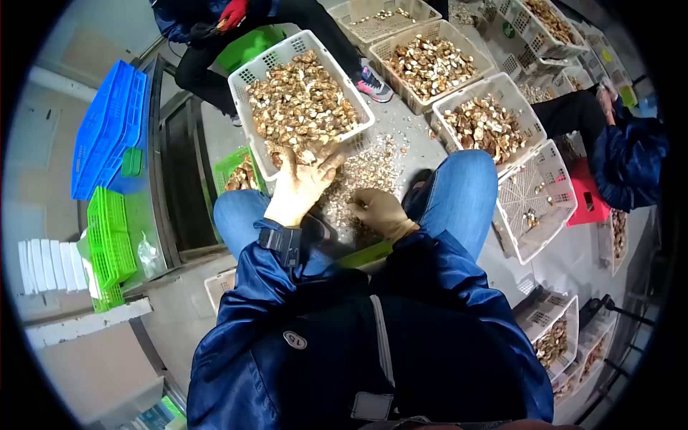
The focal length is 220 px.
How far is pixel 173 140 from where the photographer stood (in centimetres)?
92.8

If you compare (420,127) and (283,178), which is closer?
(283,178)

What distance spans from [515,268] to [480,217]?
26.77 inches

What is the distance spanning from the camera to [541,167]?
0.70 m

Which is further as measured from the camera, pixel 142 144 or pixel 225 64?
pixel 225 64

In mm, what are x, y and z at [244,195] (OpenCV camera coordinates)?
(-207, -27, 459)

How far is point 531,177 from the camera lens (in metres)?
0.72

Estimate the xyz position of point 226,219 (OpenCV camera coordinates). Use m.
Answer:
(-0.242, 0.026, 0.434)

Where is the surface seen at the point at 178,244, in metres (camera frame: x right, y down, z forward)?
(-0.796, 0.186, 0.883)

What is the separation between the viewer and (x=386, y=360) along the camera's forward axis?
17.4 cm

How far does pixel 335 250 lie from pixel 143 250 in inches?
26.87

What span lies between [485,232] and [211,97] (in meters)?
1.05

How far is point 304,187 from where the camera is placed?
39.8 centimetres

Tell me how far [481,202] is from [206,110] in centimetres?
131.8

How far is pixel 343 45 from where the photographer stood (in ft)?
2.15

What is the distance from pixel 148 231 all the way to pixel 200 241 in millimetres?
527

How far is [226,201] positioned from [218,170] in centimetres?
55.8

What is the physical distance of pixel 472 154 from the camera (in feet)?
1.16

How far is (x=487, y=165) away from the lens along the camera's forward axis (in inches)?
13.26

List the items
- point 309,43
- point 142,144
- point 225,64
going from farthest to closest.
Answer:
point 225,64
point 309,43
point 142,144

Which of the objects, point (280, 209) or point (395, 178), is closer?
point (280, 209)

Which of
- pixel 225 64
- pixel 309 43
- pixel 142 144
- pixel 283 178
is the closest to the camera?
pixel 283 178

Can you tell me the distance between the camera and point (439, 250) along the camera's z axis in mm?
353
